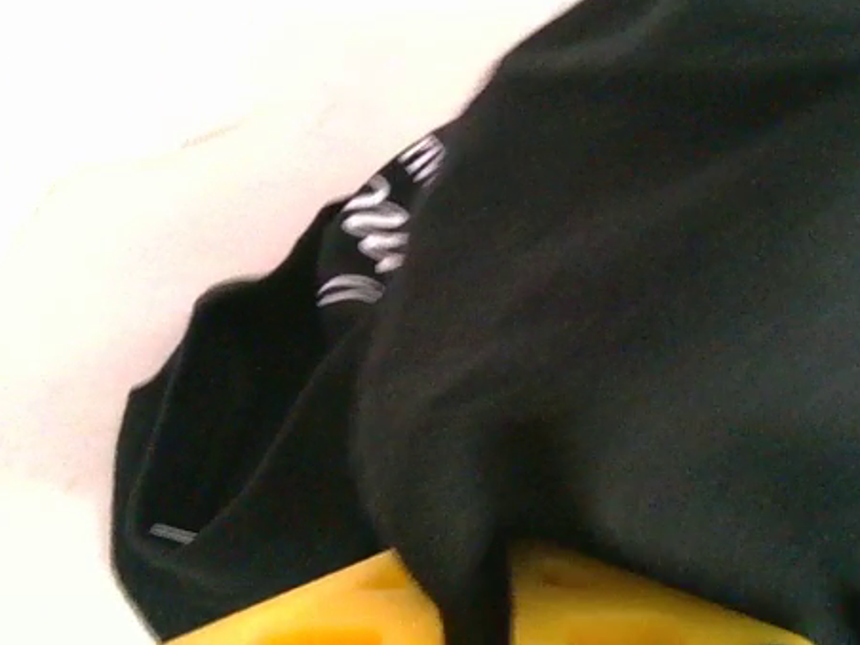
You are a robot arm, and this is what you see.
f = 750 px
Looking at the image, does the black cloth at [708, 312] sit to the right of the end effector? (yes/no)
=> Yes.
